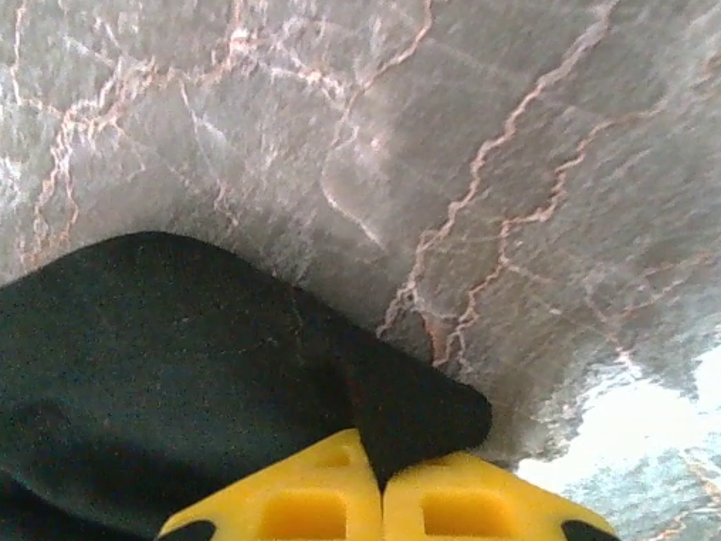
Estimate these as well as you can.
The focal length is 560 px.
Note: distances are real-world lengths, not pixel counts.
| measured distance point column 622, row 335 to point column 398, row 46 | 5.1 centimetres. |
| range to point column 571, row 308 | 7.8 centimetres. |
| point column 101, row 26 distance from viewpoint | 8.3 centimetres. |
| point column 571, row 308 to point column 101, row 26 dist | 8.1 centimetres. |
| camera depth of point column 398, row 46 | 7.1 centimetres. |
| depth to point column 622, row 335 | 7.8 centimetres. |
